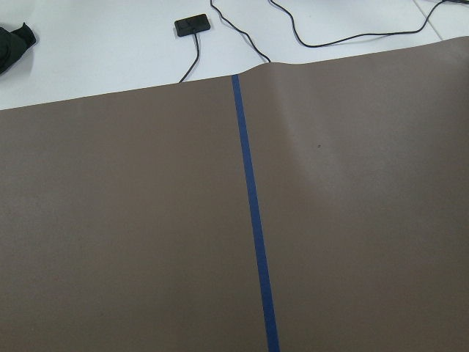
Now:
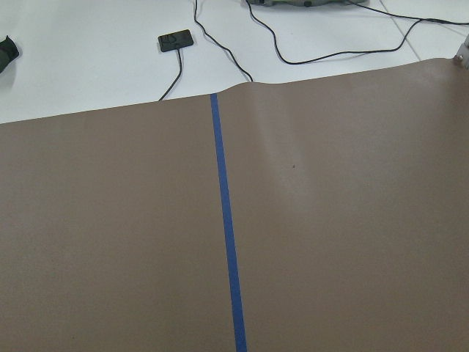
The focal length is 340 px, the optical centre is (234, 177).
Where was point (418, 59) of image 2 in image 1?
[441, 39]
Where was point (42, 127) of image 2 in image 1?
[63, 109]
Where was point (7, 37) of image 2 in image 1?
[24, 24]
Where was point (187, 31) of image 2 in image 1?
[204, 15]
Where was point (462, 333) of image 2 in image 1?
out of view
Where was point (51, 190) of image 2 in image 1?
[75, 171]
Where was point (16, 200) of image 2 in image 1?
[40, 181]
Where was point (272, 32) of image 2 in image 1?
[290, 15]
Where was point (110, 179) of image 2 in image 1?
[133, 159]
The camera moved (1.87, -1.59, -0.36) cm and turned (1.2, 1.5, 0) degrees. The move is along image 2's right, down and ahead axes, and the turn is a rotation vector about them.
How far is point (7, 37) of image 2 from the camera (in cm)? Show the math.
Same point in image 1: (24, 24)
Lens distortion: small
Corrected for the turn = (24, 24) rotated by (-1.2, -1.5, 0) degrees = (14, 30)
Disparity in x = 14 − 7 = 7 px, too small to triangulate
Depth ≈ 80.0 cm
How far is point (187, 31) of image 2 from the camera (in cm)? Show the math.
Same point in image 1: (204, 15)
Lens distortion: small
Corrected for the turn = (204, 15) rotated by (-1.2, -1.5, 0) degrees = (195, 23)
Disparity in x = 195 − 187 = 8 px, too small to triangulate
Depth ≈ 76.7 cm
